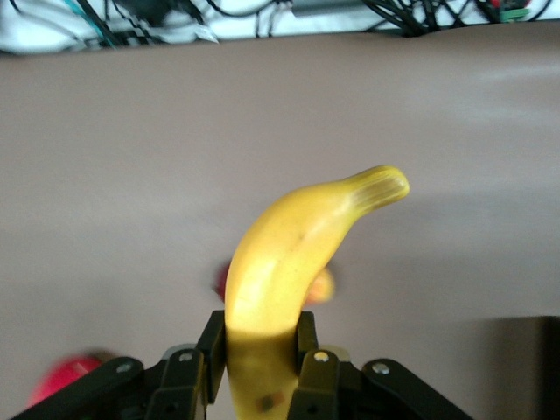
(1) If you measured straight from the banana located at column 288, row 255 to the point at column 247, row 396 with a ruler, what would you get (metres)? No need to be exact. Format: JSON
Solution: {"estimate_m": 0.06}
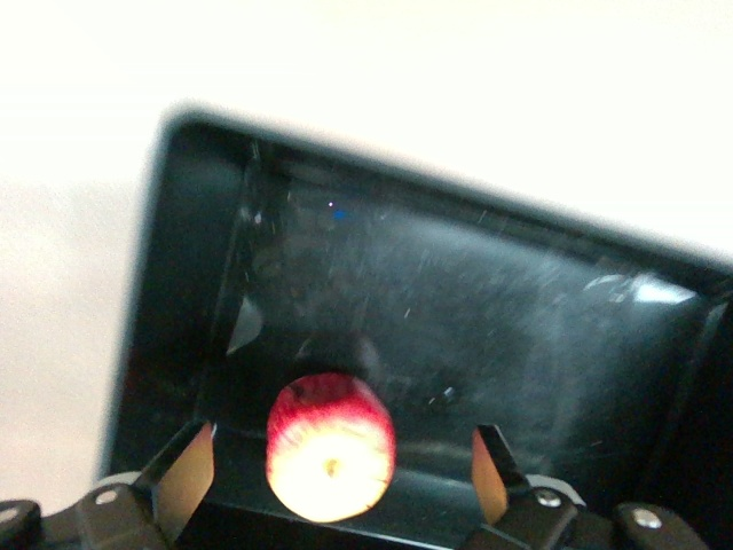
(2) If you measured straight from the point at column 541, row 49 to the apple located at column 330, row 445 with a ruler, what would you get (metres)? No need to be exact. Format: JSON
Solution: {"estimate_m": 0.24}
